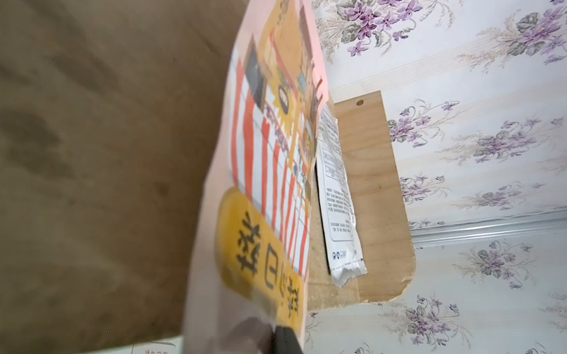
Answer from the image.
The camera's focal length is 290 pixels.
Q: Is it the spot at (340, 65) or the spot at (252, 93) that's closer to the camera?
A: the spot at (252, 93)
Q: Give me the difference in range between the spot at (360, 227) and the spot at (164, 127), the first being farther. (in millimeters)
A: approximately 224 millimetres
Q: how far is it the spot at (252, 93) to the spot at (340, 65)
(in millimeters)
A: approximately 384 millimetres
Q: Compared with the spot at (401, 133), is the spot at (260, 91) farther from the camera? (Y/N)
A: N
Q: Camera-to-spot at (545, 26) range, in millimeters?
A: approximately 403 millimetres
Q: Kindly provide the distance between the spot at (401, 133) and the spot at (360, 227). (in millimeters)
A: approximately 334 millimetres
